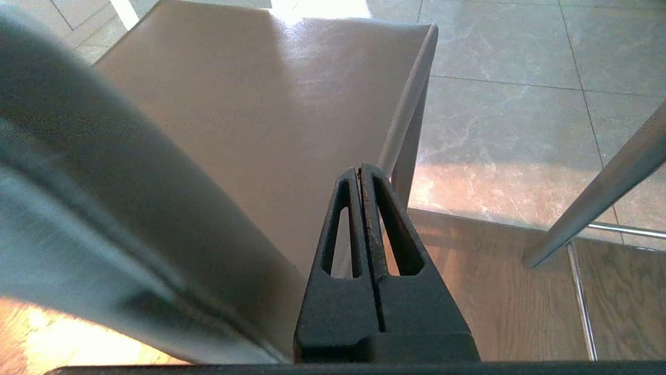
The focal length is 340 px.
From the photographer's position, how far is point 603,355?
2.269 feet

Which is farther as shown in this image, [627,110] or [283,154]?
[627,110]

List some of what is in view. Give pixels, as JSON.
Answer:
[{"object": "backrest", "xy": [78, 208]}]

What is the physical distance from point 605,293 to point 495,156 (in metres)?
0.450

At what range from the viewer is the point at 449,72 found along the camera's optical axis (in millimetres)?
1280

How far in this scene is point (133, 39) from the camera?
44.3 cm

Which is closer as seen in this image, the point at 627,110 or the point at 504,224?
the point at 504,224

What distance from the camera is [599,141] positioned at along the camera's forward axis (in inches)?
40.62

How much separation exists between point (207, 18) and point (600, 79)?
53.84 inches

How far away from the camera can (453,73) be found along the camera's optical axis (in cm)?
127.8

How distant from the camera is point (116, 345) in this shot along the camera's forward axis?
75.8 centimetres

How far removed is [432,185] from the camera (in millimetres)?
978

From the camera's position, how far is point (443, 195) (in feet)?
3.127

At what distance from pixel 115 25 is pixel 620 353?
228.3 centimetres

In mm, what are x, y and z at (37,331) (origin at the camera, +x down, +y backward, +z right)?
(342, -783, -714)

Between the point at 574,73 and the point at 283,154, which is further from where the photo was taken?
the point at 574,73

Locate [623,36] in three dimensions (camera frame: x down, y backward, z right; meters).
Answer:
(-0.616, -1.345, 1.162)

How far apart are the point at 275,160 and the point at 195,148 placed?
0.259ft
